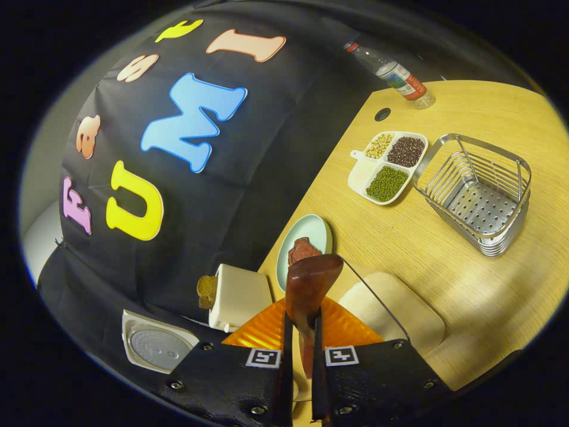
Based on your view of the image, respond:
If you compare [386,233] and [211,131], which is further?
[211,131]

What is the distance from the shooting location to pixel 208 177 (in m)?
0.61

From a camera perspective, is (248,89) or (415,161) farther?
(248,89)

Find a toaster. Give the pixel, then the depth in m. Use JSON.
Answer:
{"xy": [237, 296], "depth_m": 0.418}

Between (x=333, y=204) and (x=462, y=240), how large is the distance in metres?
0.32

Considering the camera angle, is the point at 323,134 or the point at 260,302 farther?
the point at 323,134

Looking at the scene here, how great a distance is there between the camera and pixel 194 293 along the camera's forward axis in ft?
2.57

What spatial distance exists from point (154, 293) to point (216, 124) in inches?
37.67

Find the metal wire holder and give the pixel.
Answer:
(477, 195)

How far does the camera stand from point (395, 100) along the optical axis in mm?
367

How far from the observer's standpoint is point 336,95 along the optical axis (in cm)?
52.1

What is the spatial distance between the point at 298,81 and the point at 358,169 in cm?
42.0

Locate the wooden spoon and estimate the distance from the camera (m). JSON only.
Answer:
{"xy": [312, 281], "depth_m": 0.089}

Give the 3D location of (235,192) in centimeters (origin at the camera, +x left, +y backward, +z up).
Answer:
(17.2, -64.2, 8.2)

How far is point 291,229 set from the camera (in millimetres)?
516

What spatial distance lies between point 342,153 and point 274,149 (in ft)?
0.72

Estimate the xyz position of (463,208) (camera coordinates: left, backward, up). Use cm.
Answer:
(-21.5, -15.5, 0.9)

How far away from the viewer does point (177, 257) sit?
71.0 cm

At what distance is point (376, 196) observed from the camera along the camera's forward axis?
0.31 meters

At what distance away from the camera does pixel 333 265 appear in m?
0.09
